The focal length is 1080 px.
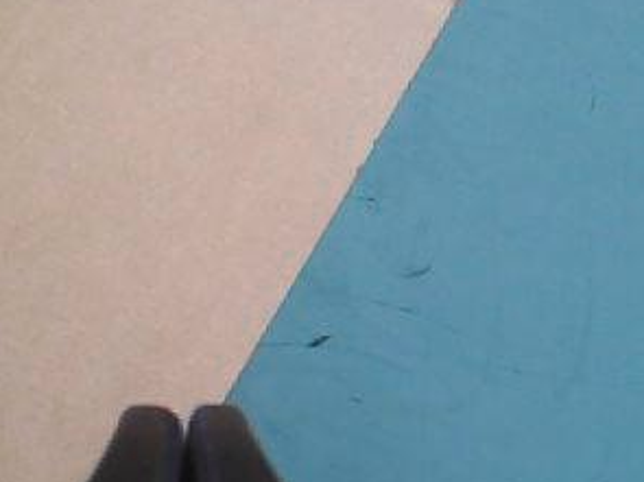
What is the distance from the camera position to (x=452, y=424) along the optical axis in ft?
0.93

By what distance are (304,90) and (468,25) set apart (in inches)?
2.04

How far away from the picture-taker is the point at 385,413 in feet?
0.92

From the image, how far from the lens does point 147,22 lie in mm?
296

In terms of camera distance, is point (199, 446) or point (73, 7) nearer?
point (199, 446)

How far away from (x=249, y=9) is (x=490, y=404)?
125 millimetres

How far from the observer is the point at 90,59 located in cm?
29.0

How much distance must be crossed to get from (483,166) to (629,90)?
4.9 centimetres

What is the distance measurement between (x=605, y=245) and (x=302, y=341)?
8.7cm

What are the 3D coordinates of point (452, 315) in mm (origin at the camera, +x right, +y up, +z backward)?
(34, -19, -290)

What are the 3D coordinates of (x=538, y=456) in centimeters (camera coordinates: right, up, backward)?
(5.3, -5.4, -28.4)

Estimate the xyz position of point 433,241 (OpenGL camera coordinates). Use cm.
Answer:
(2.9, 0.0, -29.4)

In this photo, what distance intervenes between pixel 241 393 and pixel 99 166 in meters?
0.07

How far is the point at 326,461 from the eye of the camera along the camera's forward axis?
274mm

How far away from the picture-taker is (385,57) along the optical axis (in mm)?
306

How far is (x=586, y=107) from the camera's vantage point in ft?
1.03

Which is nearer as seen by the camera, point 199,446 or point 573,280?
point 199,446

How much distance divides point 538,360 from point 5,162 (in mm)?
148

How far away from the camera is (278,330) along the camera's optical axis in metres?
0.28

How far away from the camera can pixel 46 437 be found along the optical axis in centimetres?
26.1
